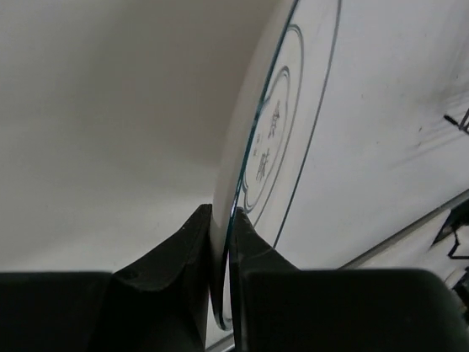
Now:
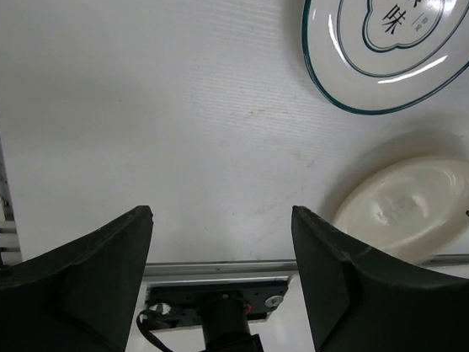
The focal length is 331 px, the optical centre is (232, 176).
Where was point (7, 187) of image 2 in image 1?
out of view
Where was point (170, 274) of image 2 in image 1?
out of view
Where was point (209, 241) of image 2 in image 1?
out of view
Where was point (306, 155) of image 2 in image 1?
hidden
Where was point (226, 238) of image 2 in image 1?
hidden
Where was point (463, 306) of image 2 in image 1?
on the gripper
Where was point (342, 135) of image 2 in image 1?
hidden
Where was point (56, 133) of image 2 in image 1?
out of view
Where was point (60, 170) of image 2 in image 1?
out of view
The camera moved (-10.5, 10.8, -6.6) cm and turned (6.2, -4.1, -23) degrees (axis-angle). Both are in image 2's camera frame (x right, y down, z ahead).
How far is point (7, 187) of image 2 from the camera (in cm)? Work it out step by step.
In image 1: out of view, so can't triangulate
Depth by eye ≈ 28.6 cm
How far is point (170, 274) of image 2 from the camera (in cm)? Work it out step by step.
In image 1: out of view, so can't triangulate
Depth by eye ≈ 41.5 cm
